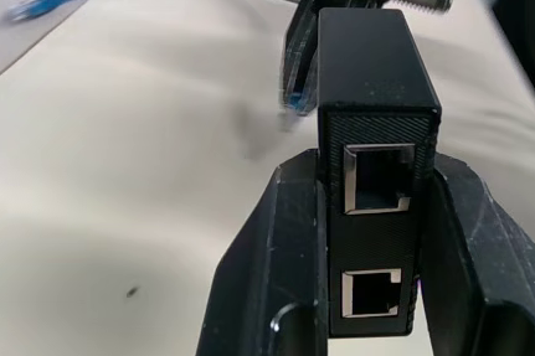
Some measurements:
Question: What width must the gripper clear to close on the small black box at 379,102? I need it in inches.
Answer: Approx. 0.7 inches

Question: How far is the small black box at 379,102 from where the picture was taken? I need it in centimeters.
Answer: Approx. 7.5 centimeters

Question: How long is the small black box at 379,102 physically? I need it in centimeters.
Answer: Approx. 6.7 centimeters

